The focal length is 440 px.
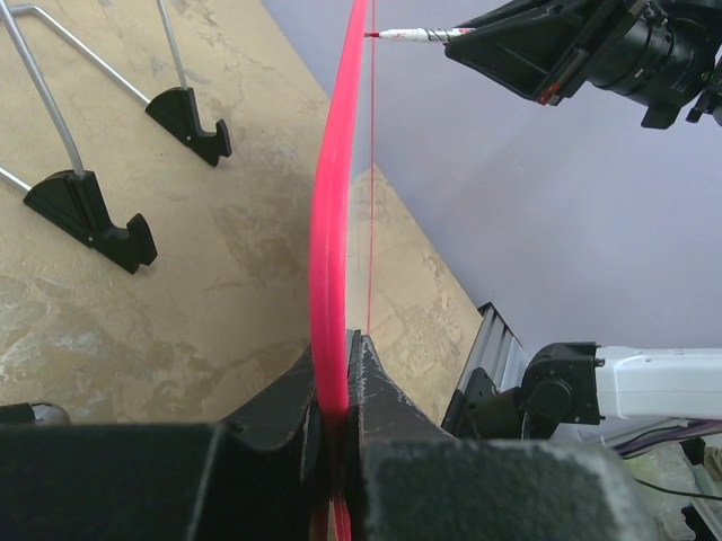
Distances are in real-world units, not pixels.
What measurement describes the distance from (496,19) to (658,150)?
382 mm

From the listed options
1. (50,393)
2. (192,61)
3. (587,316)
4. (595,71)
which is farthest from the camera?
(587,316)

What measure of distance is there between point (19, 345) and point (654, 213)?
2.316 ft

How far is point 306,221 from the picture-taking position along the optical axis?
46.4cm

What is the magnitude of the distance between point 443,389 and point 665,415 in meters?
0.211

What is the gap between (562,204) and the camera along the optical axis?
25.40 inches

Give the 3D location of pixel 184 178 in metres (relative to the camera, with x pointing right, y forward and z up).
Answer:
(-0.152, 0.361, 0.079)

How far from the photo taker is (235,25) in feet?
1.869

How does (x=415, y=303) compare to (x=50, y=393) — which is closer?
(x=50, y=393)

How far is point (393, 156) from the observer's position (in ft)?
2.303

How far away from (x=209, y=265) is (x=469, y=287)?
49.8cm

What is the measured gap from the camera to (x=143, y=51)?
401 millimetres

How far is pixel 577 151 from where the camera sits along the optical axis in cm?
61.4

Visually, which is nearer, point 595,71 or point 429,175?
point 595,71

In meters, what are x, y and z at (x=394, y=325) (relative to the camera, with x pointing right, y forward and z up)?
(0.029, 0.491, -0.057)

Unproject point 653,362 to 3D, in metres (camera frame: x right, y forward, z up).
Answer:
(0.248, 0.378, -0.077)

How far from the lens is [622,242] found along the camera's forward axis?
0.636 metres

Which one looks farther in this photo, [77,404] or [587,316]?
[587,316]

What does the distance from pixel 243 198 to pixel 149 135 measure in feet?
0.298

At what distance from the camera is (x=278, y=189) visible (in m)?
0.455

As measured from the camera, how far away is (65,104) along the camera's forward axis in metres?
0.309

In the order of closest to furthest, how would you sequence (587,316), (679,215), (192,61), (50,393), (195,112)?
(50,393) < (195,112) < (192,61) < (679,215) < (587,316)

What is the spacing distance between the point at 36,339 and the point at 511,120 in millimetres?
610
